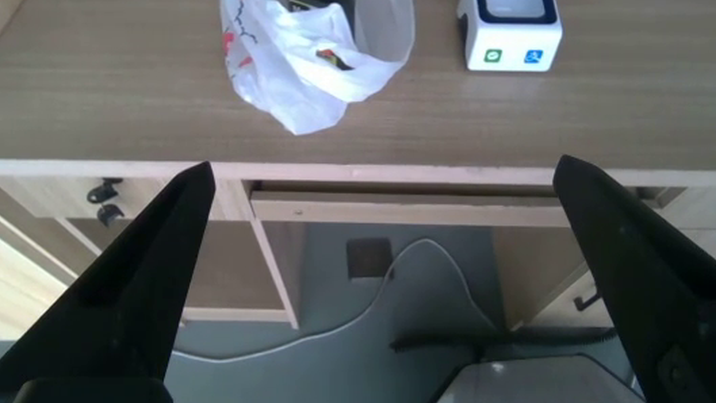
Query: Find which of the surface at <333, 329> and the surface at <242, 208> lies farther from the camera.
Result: Out of the surface at <333, 329> and the surface at <242, 208>, the one further from the camera is the surface at <333, 329>.
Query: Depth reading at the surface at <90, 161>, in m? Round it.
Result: In this image, the depth of the surface at <90, 161> is roughly 0.43m.
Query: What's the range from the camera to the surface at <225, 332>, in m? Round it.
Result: Relative to the camera, the surface at <225, 332> sits at a depth of 1.03m.
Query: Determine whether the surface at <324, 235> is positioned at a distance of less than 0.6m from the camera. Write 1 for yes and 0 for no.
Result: 0
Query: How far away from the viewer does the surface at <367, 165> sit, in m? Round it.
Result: In this image, the depth of the surface at <367, 165> is roughly 0.44m.
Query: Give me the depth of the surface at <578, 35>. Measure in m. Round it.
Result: As far as I can tell, the surface at <578, 35> is 0.55m from the camera.
